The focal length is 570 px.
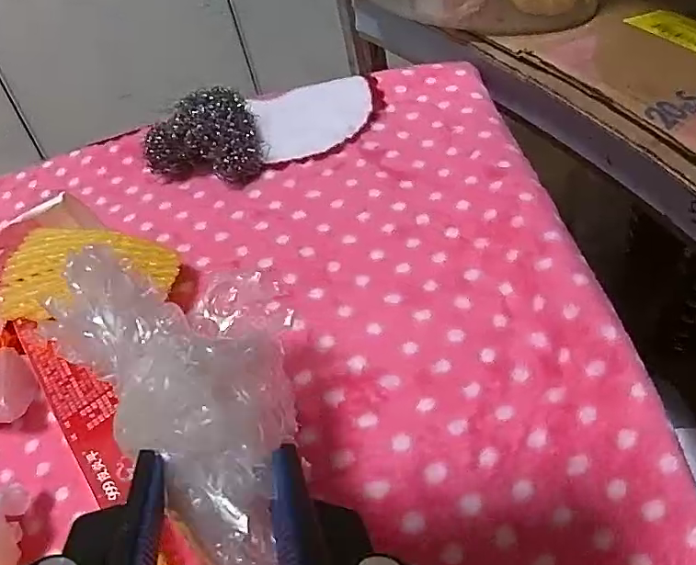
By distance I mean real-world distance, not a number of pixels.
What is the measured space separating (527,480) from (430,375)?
57 mm

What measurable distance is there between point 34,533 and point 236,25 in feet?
2.945

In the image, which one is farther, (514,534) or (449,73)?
(449,73)

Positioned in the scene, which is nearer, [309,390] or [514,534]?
[514,534]

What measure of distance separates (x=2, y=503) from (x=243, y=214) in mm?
191

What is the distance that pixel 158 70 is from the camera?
0.869 m

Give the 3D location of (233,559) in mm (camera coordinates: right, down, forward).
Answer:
(-23, 61, 113)

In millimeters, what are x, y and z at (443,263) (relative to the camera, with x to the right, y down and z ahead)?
(44, -9, 259)

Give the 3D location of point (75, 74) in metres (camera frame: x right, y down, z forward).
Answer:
(-0.421, -0.346, 0.795)

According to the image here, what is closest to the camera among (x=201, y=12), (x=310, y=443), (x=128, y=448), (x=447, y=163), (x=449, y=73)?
(x=128, y=448)

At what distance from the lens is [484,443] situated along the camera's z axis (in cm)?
19.4

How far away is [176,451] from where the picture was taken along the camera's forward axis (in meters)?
0.117

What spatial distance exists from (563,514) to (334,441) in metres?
0.088

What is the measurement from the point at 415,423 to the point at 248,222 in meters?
0.145

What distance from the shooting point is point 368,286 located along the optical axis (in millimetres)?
255

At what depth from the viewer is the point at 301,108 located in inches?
13.82

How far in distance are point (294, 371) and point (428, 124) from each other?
0.181 metres

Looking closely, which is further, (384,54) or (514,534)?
(384,54)

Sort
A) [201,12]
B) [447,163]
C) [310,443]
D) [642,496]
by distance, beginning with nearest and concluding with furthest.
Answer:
[642,496] < [310,443] < [447,163] < [201,12]

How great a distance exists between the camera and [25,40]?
71.6 centimetres

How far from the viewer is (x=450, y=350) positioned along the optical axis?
0.225 metres

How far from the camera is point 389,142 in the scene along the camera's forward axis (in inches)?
12.78

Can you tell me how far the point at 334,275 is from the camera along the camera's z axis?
0.858 feet
